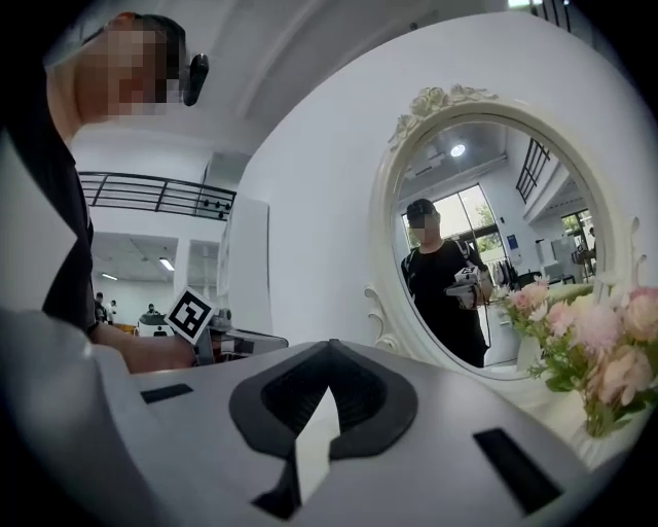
Which is farther out, the spot at pixel (380, 222) or the spot at pixel (226, 210)?
[A] the spot at pixel (380, 222) [B] the spot at pixel (226, 210)
Answer:
[B] the spot at pixel (226, 210)
Is it the case that the spot at pixel (376, 271) lies farther from the camera than the spot at pixel (250, 173)?
[A] Yes [B] No
Answer:
[B] No
I'd like the distance from the camera to the spot at pixel (252, 141).
[A] 198 cm [B] 362 cm [C] 663 cm [D] 1214 cm
Answer:
[B] 362 cm
